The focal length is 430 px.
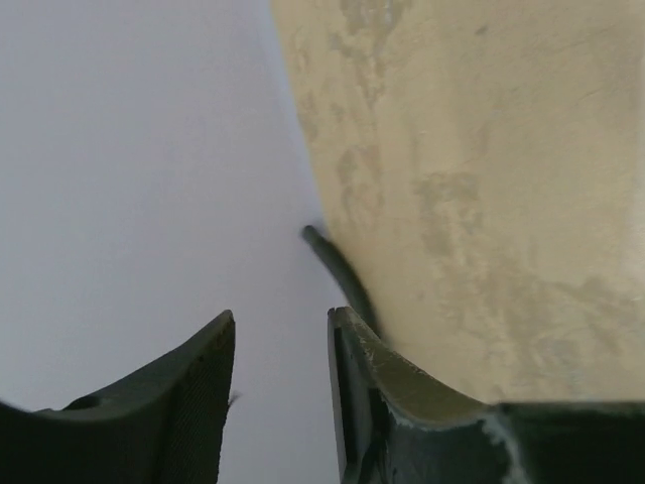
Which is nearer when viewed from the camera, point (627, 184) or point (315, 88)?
point (627, 184)

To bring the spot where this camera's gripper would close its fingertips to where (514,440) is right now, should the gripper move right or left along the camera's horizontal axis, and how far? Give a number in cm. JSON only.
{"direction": "right", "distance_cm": 2.7}

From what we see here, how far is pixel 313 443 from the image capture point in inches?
24.07

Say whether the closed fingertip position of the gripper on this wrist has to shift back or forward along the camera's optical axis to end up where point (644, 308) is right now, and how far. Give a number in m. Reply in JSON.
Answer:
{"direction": "forward", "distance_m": 0.085}

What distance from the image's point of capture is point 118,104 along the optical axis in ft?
1.73

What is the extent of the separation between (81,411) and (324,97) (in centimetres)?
47.8

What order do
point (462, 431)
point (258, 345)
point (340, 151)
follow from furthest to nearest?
point (258, 345)
point (340, 151)
point (462, 431)

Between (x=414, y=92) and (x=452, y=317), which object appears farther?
(x=452, y=317)

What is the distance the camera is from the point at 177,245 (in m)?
0.55

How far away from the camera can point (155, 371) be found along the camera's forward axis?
93 mm

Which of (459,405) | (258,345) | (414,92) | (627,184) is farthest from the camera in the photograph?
(258,345)

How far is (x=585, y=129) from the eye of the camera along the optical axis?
238mm

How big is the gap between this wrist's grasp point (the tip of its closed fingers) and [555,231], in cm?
20.2

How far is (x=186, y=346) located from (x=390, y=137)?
33.2 cm

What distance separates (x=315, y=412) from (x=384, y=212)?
1.080 ft

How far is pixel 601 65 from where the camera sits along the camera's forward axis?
222 millimetres

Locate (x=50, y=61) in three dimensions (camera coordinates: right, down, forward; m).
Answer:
(-0.322, -0.214, 0.500)

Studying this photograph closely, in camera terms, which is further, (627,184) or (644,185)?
(627,184)

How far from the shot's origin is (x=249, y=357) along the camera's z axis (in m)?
0.58

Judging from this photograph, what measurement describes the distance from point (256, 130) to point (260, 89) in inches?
2.29

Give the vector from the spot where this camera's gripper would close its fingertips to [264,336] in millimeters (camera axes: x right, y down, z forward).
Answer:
(-68, 102, 442)

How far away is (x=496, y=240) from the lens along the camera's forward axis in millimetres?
317

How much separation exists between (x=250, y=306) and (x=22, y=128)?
1.128 feet

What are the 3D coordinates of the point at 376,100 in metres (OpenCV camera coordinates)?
(0.050, -0.132, 0.408)

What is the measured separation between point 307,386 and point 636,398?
1.405ft

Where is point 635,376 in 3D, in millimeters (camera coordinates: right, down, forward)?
(177, 76, 247)

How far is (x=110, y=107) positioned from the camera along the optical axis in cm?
52.3
